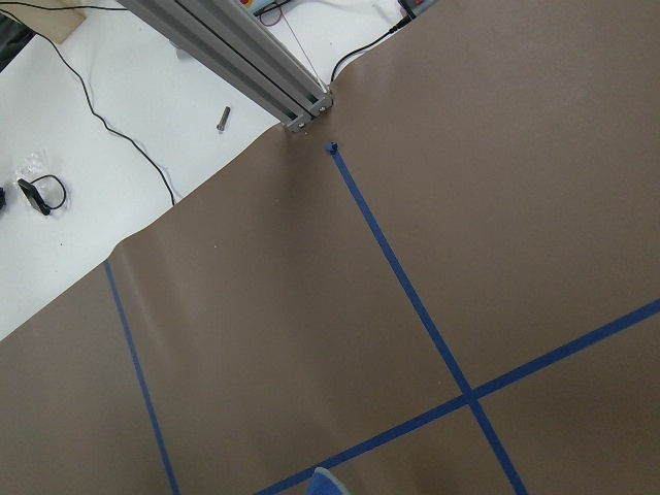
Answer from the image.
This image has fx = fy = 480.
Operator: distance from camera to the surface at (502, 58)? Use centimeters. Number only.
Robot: 51.5
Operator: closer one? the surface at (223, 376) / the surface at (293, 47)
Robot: surface at (223, 376)
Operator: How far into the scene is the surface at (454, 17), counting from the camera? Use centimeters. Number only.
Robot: 54.6
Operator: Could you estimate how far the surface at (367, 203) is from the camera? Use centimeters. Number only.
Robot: 55.9
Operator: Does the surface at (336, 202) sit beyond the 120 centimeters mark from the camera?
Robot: Nope.
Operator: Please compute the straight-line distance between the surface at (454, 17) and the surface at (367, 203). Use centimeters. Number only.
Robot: 23.5
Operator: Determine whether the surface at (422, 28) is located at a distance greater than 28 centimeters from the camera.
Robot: Yep.
